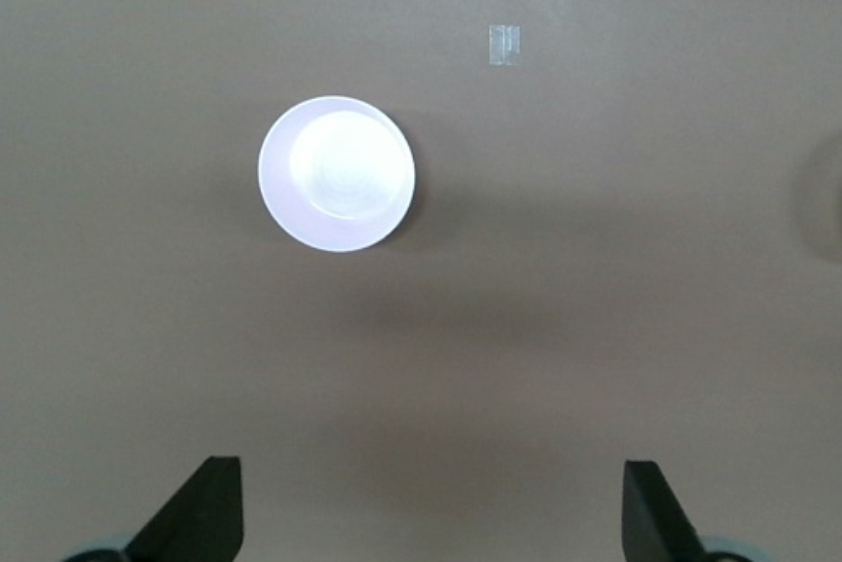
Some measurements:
Q1. Find the white bowl seen at (334, 158) in the image. Is the small silver tape square seen at (502, 35) to the right or left of it?
A1. Right.

Q2. In the image, should the white bowl seen at (334, 158) move up or down to reach the small silver tape square seen at (502, 35)?
A2. Up.

